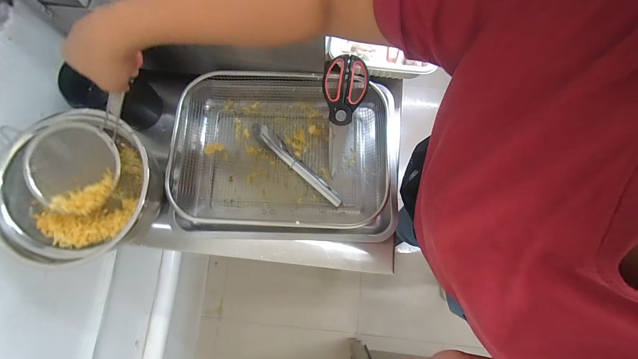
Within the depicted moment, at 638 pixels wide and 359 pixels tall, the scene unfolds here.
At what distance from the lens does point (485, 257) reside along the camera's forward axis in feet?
0.804

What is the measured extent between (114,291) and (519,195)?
0.956m

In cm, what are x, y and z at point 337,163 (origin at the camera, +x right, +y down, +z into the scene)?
(3.5, -3.1, 52.3)

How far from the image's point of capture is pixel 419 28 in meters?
0.217

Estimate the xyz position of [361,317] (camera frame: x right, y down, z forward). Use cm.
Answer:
(18.9, 60.6, 122.3)

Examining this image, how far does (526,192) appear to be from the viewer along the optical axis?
19.9 centimetres

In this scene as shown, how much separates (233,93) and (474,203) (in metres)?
0.462

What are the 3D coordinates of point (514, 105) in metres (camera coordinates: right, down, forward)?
(0.129, -0.049, 0.183)

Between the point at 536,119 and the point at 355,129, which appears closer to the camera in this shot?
the point at 536,119

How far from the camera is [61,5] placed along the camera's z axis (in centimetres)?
41.0

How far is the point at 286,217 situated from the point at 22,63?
0.488 m

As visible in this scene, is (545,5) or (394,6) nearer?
(545,5)

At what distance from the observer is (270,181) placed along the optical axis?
0.528m

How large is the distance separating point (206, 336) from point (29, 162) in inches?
39.44

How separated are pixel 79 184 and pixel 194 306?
87.7 centimetres

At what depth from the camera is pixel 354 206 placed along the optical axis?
51.3 centimetres

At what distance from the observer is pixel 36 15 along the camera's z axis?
45.0 centimetres

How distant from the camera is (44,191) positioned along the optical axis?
1.396 feet

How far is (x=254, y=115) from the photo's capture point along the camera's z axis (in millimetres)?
563

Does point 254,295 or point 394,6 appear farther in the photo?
point 254,295

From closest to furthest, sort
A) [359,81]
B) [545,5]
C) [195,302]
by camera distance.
[545,5], [359,81], [195,302]

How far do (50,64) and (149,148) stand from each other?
21.3 cm

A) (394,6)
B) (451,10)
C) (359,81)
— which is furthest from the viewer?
(359,81)
